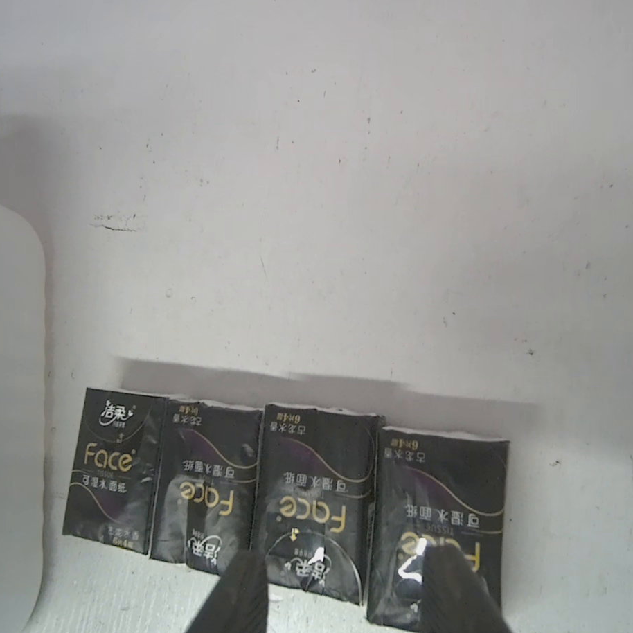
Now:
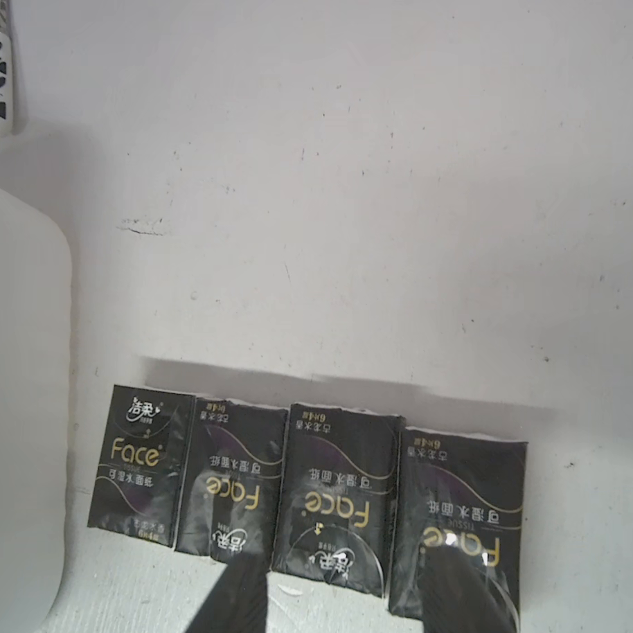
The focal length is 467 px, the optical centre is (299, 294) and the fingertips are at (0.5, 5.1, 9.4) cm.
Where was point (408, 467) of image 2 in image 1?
[386, 469]
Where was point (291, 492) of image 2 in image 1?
[266, 496]
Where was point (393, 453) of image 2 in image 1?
[371, 455]
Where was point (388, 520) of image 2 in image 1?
[365, 524]
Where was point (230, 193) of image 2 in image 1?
[204, 186]
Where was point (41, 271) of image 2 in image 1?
[9, 272]
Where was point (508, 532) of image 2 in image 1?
[489, 536]
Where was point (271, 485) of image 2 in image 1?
[246, 489]
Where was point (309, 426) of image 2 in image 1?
[284, 428]
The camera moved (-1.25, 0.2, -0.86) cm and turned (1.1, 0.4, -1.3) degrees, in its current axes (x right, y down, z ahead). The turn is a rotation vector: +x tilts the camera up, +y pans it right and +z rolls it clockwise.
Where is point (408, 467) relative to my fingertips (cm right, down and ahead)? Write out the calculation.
Same point in image 1: (386, 469)
Lens distortion: small
With the camera's turn undone = (386, 469) rotated by (-1.1, -0.4, 1.3) degrees = (379, 481)
Parallax in x = 379 - 408 = -29 px
Pixels from centre = 379 - 299 = 80 px
Depth = (focal length · move right - pixels from centre · move ahead) / parallax = (467 · (-1.25) - 80 · (-0.86)) / (-29) = (-583.75 - (-68.8)) / (-29) = -514.95 / (-29) = 17.8 cm
Right of the camera ≈ 4.2 cm
Down from the camera ≈ 6.2 cm
From the fingertips = (right, down, depth) - fingertips = (4.2, 6.2, 17.8) - (0.5, 5.1, 9.4) = (3.7, 1.1, 8.4) cm
If I closed now, would that point be between the fingertips? no
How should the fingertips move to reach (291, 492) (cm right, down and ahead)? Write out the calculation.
Same point in image 1: (266, 496)
Lens distortion: small
With the camera's turn undone = (266, 496) rotated by (-1.1, -0.4, 1.3) degrees = (258, 506)
Parallax in x = 258 - 291 = -33 px
Pixels from centre = 258 - 299 = -41 px
Depth = (focal length · move right - pixels from centre · move ahead) / parallax = (467 · (-1.25) - (-41) · (-0.86)) / (-33) = (-583.75 - 35.26) / (-33) = -619.01 / (-33) = 18.8 cm
Right of the camera ≈ -0.4 cm
Down from the camera ≈ 7.4 cm
From the fingertips = (right, down, depth) - fingertips = (-0.4, 7.4, 18.8) - (0.5, 5.1, 9.4) = (-0.9, 2.3, 9.4) cm
If I closed now, would that point be between the fingertips? no
